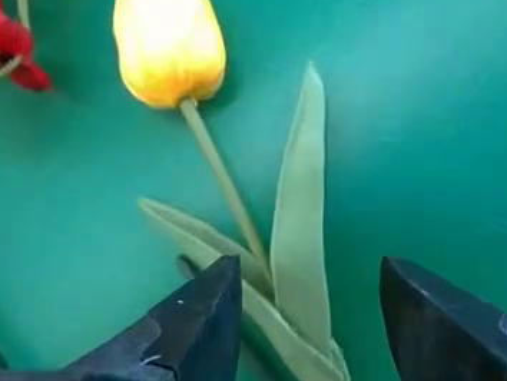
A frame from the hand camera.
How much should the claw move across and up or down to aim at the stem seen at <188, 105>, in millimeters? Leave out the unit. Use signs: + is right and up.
(-35, +33)
